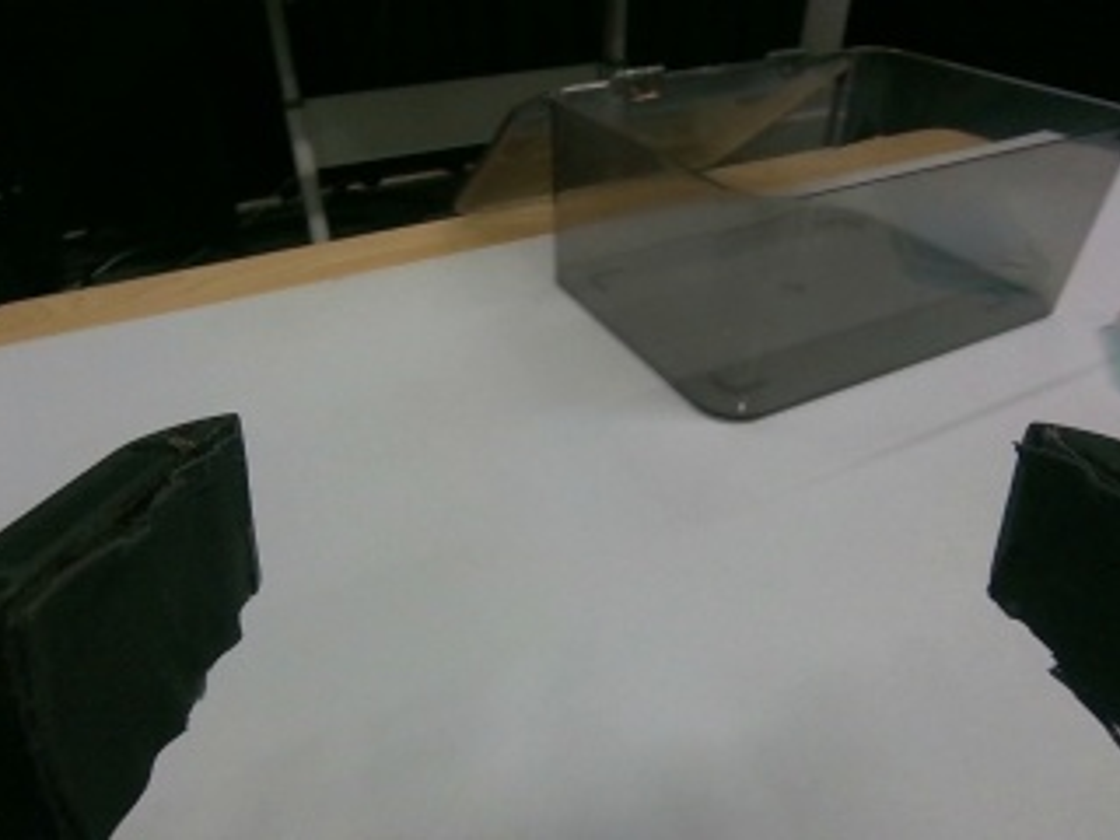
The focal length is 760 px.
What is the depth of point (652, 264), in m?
0.325
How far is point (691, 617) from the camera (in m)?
0.242
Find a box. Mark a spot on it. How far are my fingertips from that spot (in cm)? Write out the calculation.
Where the fingertips would meet: at (617, 471), depth ≈ 11.4 cm
Box: at (824, 208), depth ≈ 26.9 cm
Forward = object depth − fingertip depth = 26.9 − 11.4 = 15.5 cm
Right of the fingertips ≈ 8.7 cm
Down from the fingertips ≈ -8.3 cm
Straight-line distance = √(forward² + right² + down²) = √(15.5² + 8.7² + (-8.3)²) = 19.6 cm
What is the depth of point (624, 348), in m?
0.368
